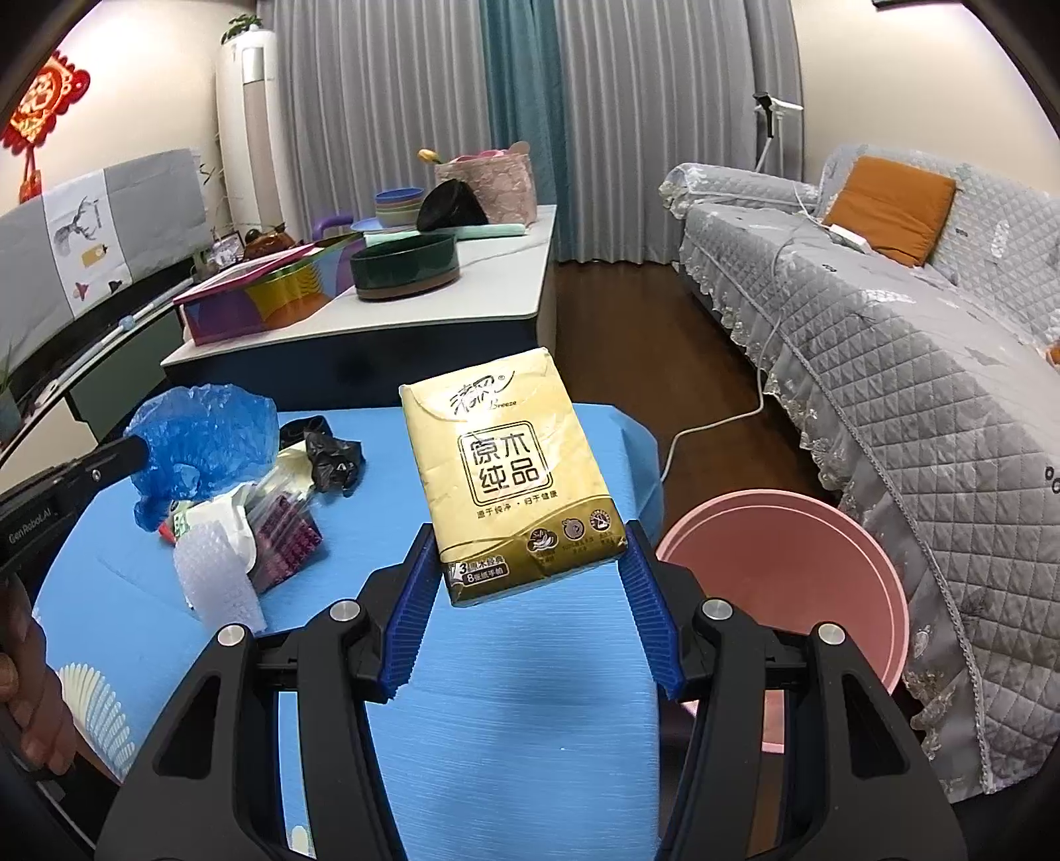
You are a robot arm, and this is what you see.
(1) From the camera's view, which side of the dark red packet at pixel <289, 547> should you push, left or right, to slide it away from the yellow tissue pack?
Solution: Right
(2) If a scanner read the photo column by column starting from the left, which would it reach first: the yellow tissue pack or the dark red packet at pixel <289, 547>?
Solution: The dark red packet
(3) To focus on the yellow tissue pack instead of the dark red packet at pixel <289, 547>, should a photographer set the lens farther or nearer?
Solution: Nearer
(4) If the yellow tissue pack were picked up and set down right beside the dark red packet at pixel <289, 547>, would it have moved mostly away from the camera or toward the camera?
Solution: Away from the camera
